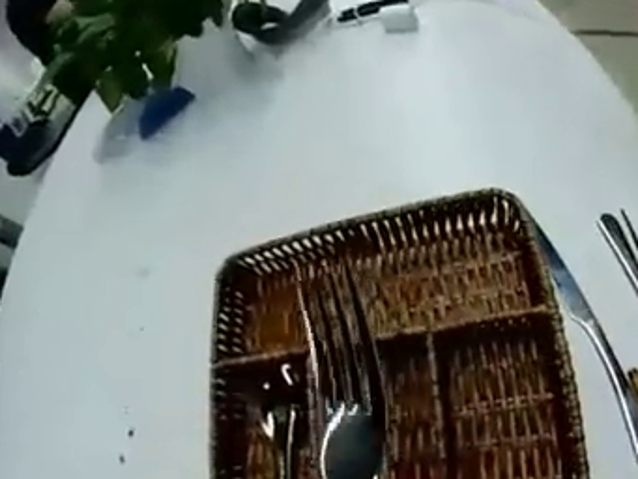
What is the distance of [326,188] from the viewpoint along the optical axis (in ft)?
1.322

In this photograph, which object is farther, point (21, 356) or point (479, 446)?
point (21, 356)

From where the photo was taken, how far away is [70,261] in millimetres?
591

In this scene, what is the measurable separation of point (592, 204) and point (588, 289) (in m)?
0.082

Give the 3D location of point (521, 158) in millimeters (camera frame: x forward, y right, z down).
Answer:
(333, 184, -87)

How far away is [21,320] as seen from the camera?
23.86 inches

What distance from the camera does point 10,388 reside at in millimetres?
529

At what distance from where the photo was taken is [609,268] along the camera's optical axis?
0.821ft

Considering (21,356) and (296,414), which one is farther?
(21,356)

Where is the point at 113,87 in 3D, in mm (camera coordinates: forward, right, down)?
(504, -298, -247)

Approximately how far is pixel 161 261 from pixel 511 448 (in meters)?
0.421

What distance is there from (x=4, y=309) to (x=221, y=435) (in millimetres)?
764

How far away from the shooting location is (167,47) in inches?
19.77

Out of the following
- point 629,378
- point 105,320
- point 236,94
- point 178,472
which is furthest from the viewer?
point 236,94

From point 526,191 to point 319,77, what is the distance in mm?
332

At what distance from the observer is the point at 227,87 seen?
2.057ft

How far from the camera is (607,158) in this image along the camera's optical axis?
0.981 ft

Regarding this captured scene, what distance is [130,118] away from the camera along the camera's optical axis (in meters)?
0.708

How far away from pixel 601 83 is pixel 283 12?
1.634 feet

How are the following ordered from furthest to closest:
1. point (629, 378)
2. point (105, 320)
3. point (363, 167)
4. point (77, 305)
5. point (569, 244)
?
point (77, 305), point (105, 320), point (363, 167), point (569, 244), point (629, 378)

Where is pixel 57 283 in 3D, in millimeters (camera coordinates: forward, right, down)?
(582, -456, 46)

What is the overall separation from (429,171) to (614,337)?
0.219 meters

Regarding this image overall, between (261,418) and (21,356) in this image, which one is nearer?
(261,418)
